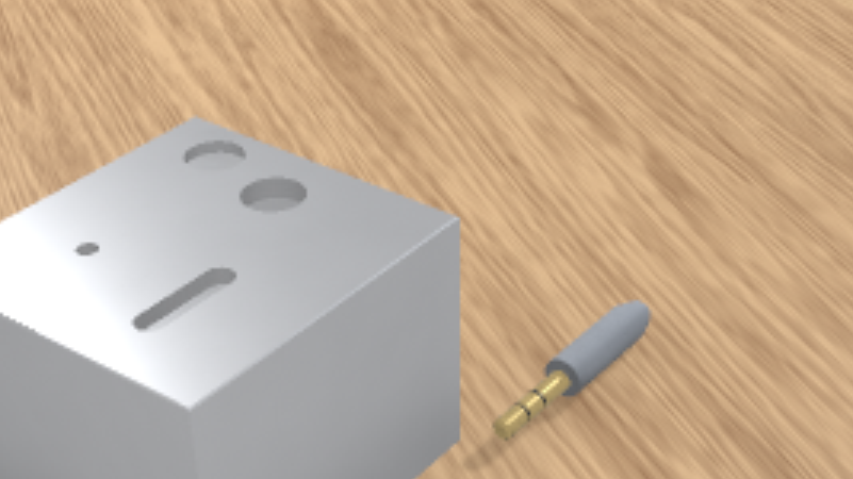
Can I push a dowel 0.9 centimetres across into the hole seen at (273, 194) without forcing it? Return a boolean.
true
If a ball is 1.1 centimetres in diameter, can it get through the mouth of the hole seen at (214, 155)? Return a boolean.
true
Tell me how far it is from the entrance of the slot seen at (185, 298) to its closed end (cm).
about 0.5 centimetres
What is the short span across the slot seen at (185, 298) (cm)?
about 0.8 centimetres
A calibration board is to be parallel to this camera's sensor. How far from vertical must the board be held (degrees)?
about 32°
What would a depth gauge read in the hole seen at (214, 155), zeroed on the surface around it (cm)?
about 0.3 centimetres
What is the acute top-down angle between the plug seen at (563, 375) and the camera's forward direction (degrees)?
about 39°
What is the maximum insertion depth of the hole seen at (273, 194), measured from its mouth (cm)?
about 0.6 centimetres
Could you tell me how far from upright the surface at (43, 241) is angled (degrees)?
about 90°
